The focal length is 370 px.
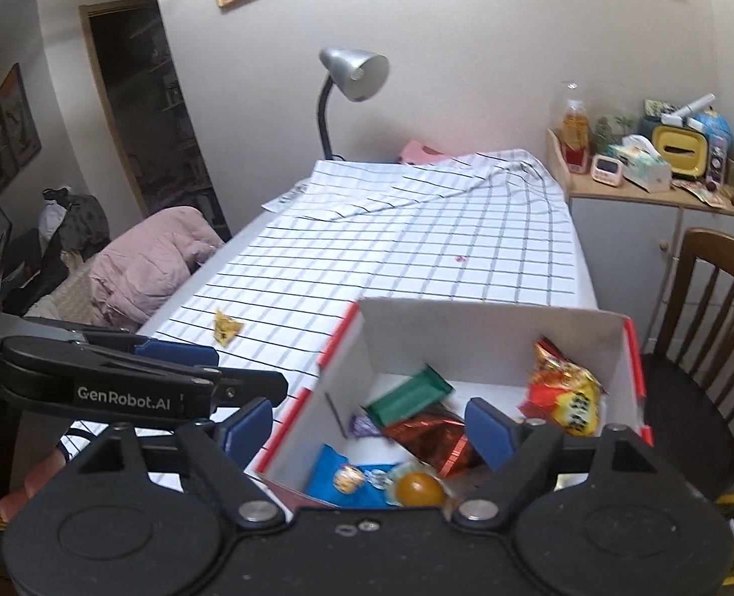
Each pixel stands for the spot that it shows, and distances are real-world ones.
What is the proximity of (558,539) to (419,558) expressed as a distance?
0.022 m

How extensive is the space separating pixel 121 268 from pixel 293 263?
826 millimetres

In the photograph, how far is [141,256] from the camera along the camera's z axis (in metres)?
1.127

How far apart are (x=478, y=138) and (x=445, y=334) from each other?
86.5 centimetres

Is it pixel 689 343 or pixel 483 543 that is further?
pixel 689 343

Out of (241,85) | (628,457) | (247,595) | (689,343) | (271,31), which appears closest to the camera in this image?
(247,595)

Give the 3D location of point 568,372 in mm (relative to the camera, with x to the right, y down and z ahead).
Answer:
(185, 66, 303)

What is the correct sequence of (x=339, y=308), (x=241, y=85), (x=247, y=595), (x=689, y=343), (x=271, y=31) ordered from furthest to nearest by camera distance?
(x=241, y=85)
(x=271, y=31)
(x=689, y=343)
(x=339, y=308)
(x=247, y=595)

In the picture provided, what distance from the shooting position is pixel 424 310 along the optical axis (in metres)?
0.368

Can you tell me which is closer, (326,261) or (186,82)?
(326,261)

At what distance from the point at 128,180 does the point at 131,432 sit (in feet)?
8.302

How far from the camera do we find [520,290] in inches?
20.20

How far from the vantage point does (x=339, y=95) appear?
106.7cm

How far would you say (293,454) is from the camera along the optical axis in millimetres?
281

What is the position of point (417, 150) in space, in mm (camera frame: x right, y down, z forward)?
(152, -451, 1070)

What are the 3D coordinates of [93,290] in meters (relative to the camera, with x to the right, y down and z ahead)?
(-0.974, -0.040, 1.073)

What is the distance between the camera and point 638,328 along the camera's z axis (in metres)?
0.828

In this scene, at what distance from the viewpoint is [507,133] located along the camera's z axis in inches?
38.40

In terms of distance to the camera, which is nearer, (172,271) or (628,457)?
(628,457)

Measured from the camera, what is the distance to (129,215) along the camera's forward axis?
201.6 centimetres

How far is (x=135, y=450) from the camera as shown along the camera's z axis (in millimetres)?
69

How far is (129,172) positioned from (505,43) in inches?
87.99

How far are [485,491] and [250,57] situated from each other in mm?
1379
